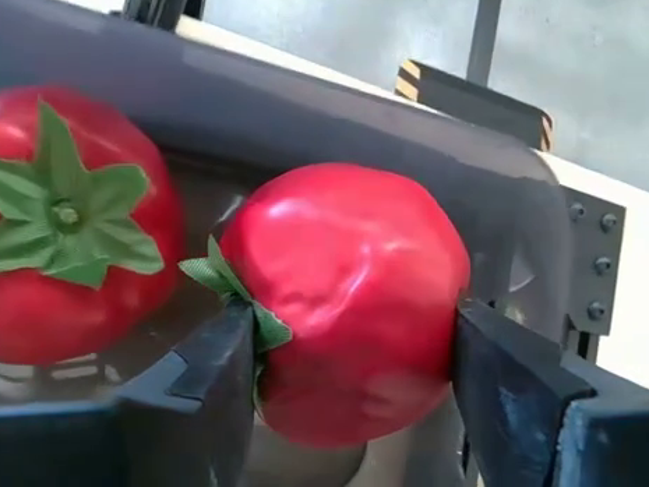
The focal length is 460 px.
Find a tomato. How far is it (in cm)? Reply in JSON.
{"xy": [344, 257], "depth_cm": 9.4}
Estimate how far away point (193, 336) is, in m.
0.080
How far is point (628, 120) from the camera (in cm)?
141.3
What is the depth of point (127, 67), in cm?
15.0
